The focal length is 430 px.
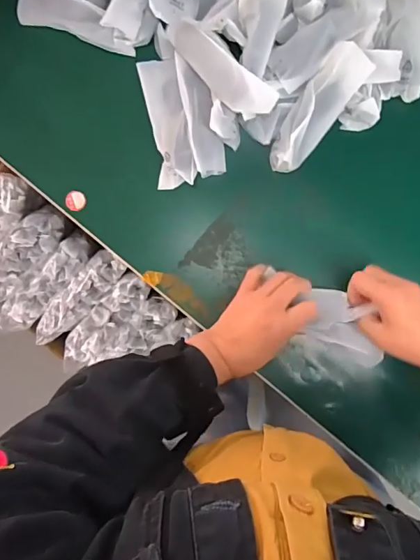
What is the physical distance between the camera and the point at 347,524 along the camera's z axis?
229 millimetres

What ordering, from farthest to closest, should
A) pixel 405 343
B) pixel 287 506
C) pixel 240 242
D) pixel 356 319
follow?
pixel 240 242, pixel 356 319, pixel 405 343, pixel 287 506

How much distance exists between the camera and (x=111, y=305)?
0.83 m

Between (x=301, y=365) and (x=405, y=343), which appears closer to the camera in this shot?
(x=405, y=343)

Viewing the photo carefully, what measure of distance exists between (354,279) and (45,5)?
0.48 meters

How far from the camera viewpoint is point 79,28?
1.660 ft

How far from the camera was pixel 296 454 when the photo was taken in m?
0.38

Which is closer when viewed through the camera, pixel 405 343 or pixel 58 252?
pixel 405 343

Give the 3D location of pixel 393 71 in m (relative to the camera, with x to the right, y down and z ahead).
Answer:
(0.202, -0.230, 0.469)

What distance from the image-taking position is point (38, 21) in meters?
0.53

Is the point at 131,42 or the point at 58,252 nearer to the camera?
the point at 131,42

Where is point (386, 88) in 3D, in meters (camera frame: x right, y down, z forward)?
(0.206, -0.223, 0.495)

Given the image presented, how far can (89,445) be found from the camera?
1.118 feet

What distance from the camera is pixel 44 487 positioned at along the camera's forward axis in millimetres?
296

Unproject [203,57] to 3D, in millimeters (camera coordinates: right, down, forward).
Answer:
(-7, -246, 474)

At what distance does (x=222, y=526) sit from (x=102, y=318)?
2.137 feet

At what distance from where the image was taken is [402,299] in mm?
425

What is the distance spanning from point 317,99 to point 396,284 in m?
0.22

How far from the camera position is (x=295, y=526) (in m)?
0.22

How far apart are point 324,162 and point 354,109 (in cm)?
16.7

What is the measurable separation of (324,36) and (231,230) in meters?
0.24

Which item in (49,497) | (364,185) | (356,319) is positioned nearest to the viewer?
(49,497)

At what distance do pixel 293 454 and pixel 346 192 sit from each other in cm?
42.6
